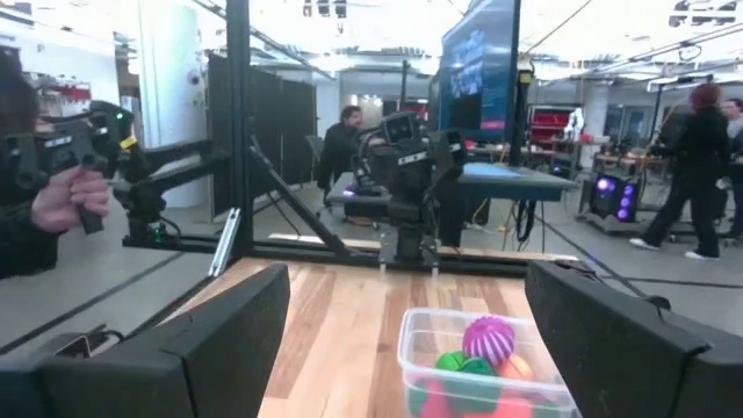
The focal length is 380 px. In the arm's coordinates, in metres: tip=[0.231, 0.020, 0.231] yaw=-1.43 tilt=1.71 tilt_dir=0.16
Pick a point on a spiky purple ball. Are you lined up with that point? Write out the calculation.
Spiky purple ball: at (488, 338)
Going straight down, the gripper lands: below the picture
Offset right in the picture ≈ 0.123 m
Offset up in the picture ≈ 0.248 m
Picture right, in the arm's axes = (cos(yaw), sin(yaw)) = (cos(-1.43), sin(-1.43)) = (0.140, -0.990)
Picture up, in the arm's axes = (-sin(yaw), cos(yaw)) = (0.990, 0.140)
Move = offset right * picture right + offset up * picture up = 0.123 * (0.140, -0.990) + 0.248 * (0.990, 0.140) = (0.263, -0.087) m
Goal = tip + move = (0.231, 0.020) + (0.263, -0.087) = (0.494, -0.067) m
Length of the move = sqrt(0.263^2 + (-0.087)^2) = 0.277 m
Lined up (within 0.02 m)? 0.277 >= 0.02, so no
